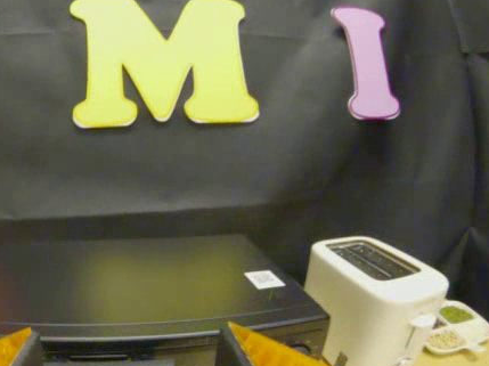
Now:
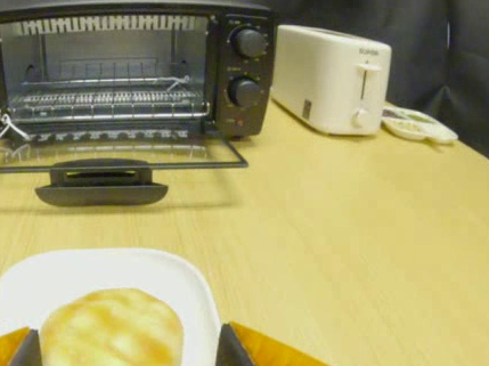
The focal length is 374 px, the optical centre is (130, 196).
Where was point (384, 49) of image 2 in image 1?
[439, 290]
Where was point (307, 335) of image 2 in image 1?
out of view
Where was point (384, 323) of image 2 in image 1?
out of view
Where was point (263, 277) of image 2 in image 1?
out of view
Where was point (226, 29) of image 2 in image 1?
hidden
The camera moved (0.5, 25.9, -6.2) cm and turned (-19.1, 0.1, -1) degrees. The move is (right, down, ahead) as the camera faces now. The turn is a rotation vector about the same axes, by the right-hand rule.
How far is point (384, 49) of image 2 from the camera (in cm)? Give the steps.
Same point in image 1: (439, 290)
Lens distortion: too large to triangulate
Estimated depth ~ 39.4 cm
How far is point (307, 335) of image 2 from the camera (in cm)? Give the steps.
Same point in image 1: out of view, so can't triangulate
Estimated depth ~ 19.1 cm
